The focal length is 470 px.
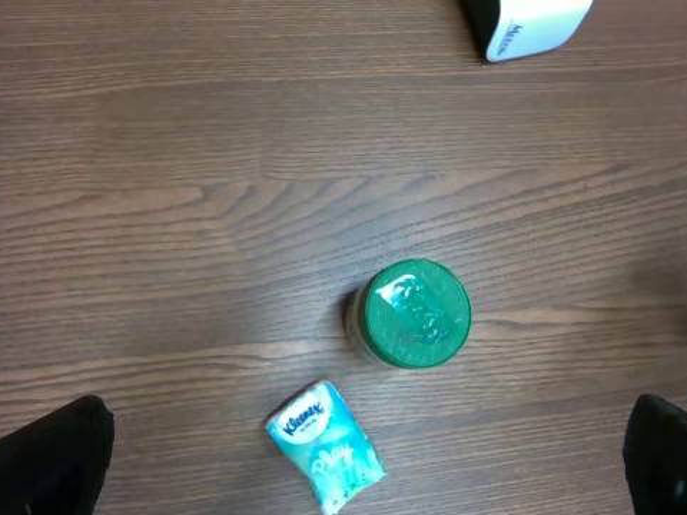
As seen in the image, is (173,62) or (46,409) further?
(173,62)

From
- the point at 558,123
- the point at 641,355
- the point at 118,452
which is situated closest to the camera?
the point at 118,452

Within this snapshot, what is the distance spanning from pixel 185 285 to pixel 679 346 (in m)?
0.404

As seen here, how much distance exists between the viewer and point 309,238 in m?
0.360

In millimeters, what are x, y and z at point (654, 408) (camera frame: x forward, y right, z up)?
(83, 57, -28)

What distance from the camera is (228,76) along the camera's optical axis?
379 mm

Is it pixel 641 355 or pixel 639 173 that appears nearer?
pixel 641 355

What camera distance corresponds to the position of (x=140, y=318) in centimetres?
33.4

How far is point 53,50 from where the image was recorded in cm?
36.5

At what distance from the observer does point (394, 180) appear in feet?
1.241

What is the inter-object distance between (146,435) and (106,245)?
0.452 feet

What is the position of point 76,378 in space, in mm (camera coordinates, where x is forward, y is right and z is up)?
(321, -183, -83)

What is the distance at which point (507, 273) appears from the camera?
37.4 centimetres

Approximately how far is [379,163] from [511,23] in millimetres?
153

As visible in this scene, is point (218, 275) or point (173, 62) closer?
point (218, 275)

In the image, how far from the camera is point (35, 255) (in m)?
0.333

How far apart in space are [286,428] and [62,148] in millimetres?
265

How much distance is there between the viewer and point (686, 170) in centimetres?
41.6

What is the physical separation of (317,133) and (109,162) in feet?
0.523

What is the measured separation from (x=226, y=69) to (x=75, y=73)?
4.54 inches

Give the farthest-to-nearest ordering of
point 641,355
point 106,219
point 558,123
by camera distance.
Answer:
point 558,123 → point 641,355 → point 106,219

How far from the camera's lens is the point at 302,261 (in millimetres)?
356

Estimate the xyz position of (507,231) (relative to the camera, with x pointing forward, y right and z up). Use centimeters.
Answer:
(38.2, 13.6, 2.2)
